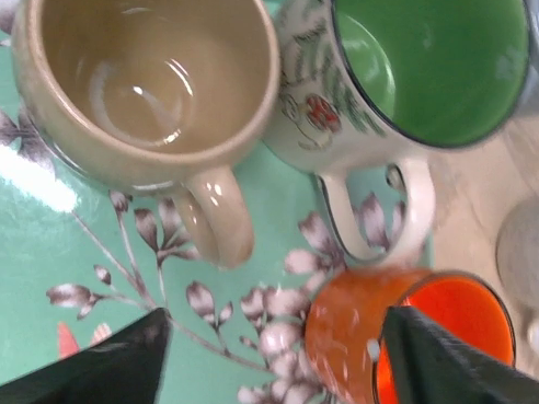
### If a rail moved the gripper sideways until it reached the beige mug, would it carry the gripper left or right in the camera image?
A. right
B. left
B

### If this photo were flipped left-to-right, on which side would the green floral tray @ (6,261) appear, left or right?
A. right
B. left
A

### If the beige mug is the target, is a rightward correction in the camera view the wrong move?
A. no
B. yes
B

